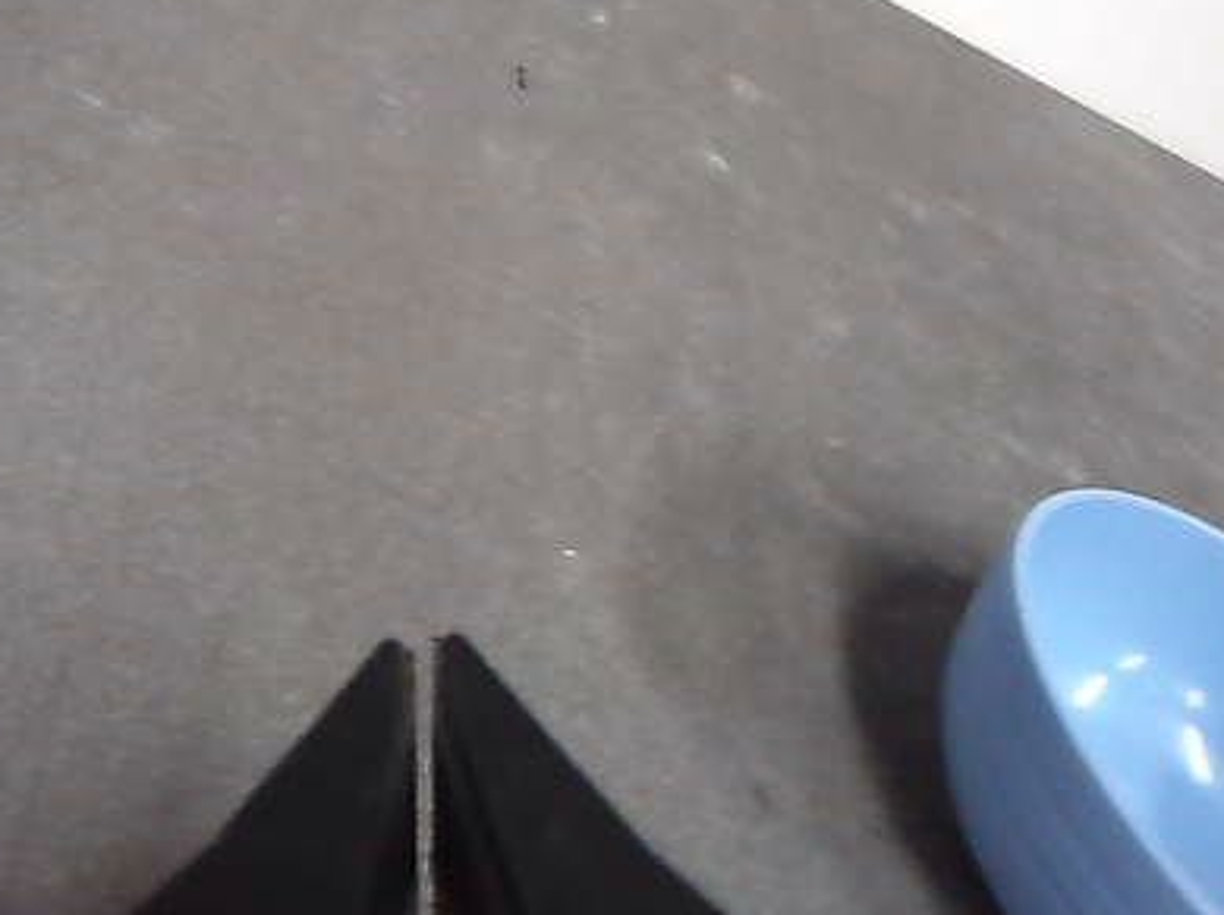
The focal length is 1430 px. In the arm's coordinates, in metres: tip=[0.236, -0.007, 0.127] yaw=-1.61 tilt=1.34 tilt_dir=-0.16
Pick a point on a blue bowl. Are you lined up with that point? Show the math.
Blue bowl: at (1181, 784)
Where the gripper would land if lowered straight down: below the picture
Offset right in the picture ≈ 0.234 m
Offset up in the picture ≈ 0.125 m
Picture right, in the arm's axes = (cos(yaw), sin(yaw)) = (cos(-1.61), sin(-1.61)) = (-0.039, -0.999)
Picture up, in the arm's axes = (-sin(yaw), cos(yaw)) = (0.999, -0.039)
Move = offset right × picture right + offset up × picture up = 0.234 × (-0.039, -0.999) + 0.125 × (0.999, -0.039) = (0.116, -0.239) m
New position = tip + move = (0.236, -0.007) + (0.116, -0.239) = (0.352, -0.246) m
Length of the move = √(0.116² + (-0.239)²) = 0.266 m
Lined up (within 0.02 m)? 0.266 ≥ 0.02, so no
